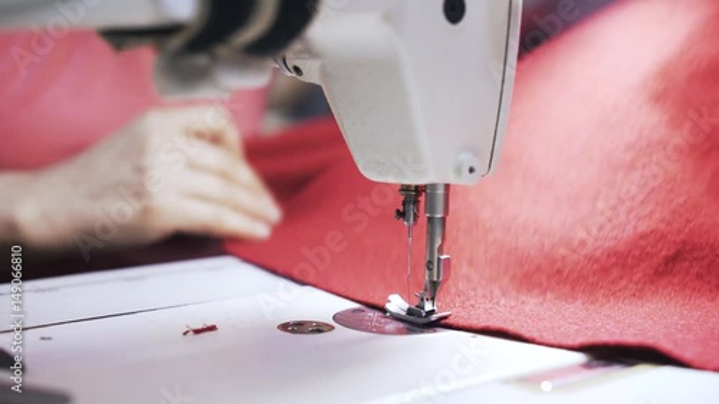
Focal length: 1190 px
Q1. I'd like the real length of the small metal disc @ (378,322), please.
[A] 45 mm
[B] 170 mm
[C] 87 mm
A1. A

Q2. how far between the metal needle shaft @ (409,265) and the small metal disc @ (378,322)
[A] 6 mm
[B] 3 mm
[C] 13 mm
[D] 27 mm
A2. D

